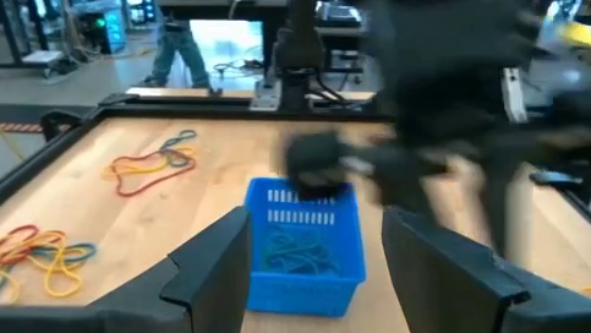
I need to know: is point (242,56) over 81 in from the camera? Yes
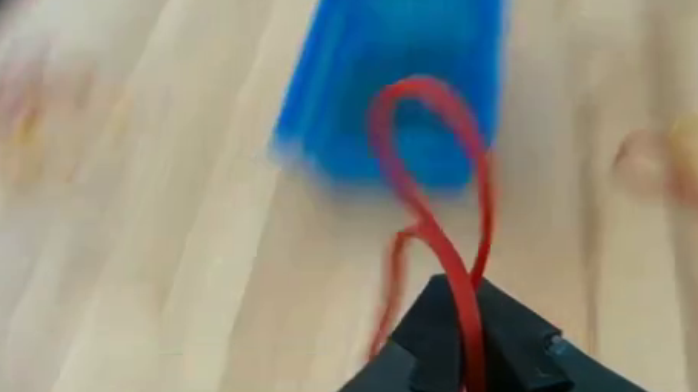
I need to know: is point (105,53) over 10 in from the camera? Yes
